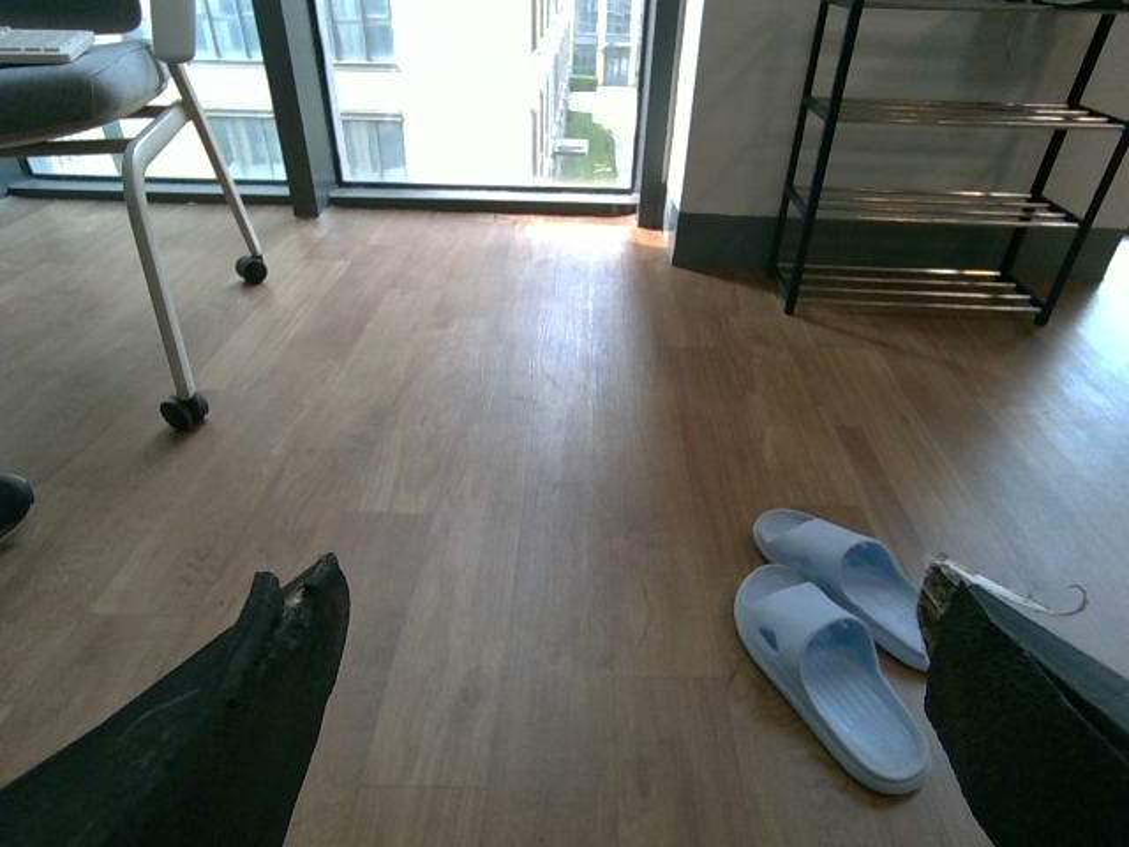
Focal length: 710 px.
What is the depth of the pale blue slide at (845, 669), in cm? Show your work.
Physical size ≈ 9.7 cm
Endpoints: (797, 710), (874, 647)
Size in the image = √((874 - 797)² + (710 - 647)²) = 99 px
Distance = focal length × physical size / size in the image = 710 × 9.7 / 99 = 69.6 cm
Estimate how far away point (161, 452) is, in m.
0.971
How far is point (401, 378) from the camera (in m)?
1.153
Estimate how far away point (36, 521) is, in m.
0.855
